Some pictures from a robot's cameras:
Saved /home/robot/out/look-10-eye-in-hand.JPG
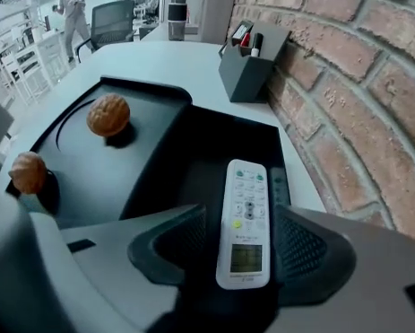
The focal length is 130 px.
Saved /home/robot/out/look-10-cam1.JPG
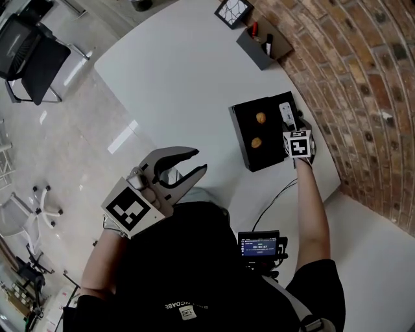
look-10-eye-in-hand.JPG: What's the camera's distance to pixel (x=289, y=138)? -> 221 millimetres.
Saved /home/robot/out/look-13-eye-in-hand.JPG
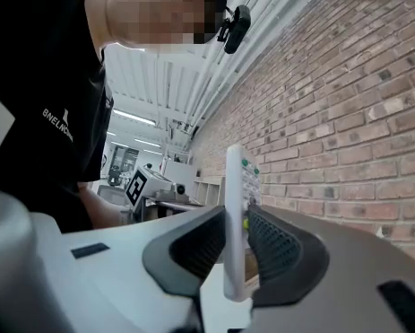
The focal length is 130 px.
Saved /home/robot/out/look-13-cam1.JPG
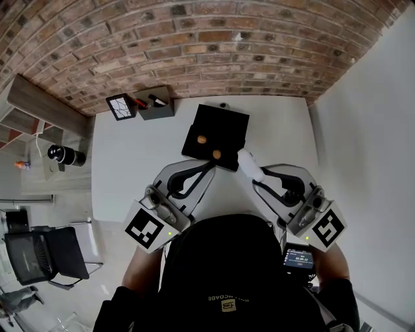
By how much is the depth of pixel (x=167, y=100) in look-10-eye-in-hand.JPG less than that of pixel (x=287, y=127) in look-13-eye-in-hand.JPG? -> 435 millimetres.
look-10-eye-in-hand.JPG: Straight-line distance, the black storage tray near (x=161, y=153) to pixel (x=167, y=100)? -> 66 millimetres.
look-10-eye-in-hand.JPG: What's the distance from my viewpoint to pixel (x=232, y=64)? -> 238 millimetres.
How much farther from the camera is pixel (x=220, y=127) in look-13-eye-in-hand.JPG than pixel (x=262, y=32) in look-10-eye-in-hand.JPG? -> 1521 millimetres.
